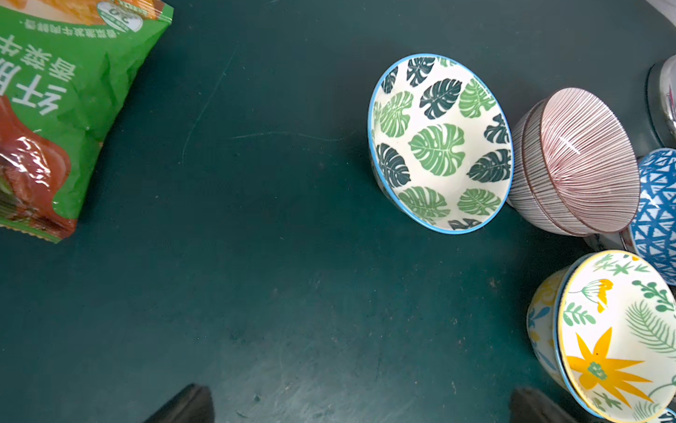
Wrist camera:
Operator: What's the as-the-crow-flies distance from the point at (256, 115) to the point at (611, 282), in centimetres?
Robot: Roughly 32.4 cm
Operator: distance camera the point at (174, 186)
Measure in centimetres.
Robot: Roughly 21.2 cm
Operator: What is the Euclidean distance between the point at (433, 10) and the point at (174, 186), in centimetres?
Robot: Roughly 27.3 cm
